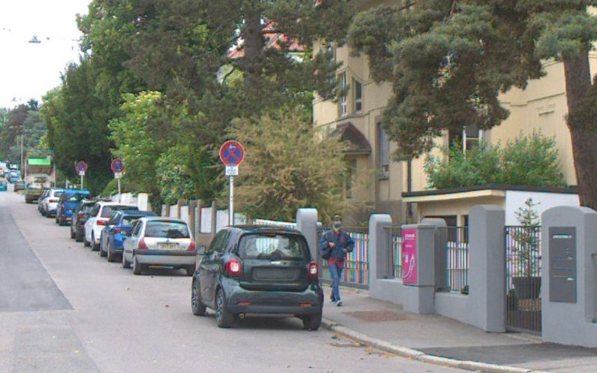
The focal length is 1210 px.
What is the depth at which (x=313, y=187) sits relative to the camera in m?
34.8

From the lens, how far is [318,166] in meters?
34.6

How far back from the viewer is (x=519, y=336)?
17.9m

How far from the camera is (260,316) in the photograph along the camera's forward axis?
61.2ft

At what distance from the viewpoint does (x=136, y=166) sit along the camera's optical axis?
51.6 meters

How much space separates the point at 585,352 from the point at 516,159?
22380 mm

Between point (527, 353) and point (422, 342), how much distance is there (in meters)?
1.67

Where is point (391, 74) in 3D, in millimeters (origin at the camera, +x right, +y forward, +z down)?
(1432, 19081, -1658)

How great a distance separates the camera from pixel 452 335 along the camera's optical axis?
710 inches

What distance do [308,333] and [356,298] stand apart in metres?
5.30

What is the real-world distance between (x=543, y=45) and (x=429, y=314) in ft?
19.4

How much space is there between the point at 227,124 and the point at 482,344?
21321 millimetres

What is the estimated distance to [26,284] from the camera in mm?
27282

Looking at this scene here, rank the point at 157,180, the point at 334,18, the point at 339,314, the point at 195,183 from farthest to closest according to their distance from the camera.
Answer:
the point at 157,180 > the point at 195,183 > the point at 334,18 > the point at 339,314

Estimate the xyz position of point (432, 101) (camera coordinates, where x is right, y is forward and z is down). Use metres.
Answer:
(1.91, 17.74, -1.16)

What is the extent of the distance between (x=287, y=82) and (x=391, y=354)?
21790mm

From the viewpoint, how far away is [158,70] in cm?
3957

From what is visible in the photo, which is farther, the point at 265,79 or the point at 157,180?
the point at 157,180

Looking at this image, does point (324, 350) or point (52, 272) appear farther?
point (52, 272)

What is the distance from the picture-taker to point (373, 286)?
23.8 metres

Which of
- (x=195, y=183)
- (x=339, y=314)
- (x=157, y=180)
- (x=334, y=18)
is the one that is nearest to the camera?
(x=339, y=314)

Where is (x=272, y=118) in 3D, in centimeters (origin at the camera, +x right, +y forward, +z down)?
(-78, 3612, -192)

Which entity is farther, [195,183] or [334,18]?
[195,183]
